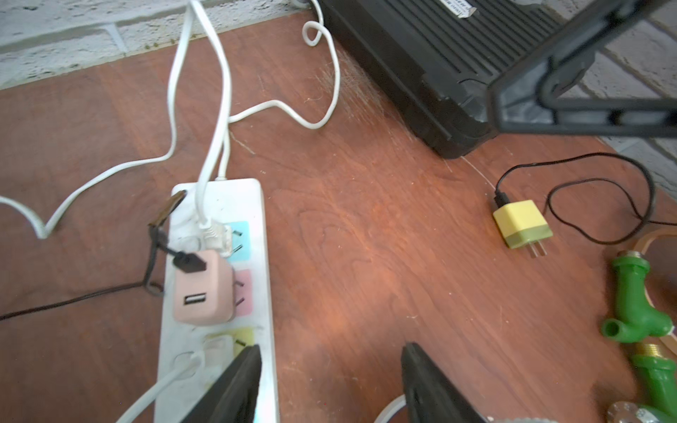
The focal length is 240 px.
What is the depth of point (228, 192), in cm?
22.0
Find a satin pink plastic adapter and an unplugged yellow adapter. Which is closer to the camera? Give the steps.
Satin pink plastic adapter: at (203, 289), depth ≈ 14.8 cm
Unplugged yellow adapter: at (520, 221), depth ≈ 26.3 cm
Comparison: 14.8 < 26.3
Closer: satin pink plastic adapter
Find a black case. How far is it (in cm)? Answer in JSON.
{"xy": [433, 57], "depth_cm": 27.2}
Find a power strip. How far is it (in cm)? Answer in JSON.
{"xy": [233, 198], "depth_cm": 21.8}
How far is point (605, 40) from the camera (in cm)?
6.1
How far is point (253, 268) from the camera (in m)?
0.197
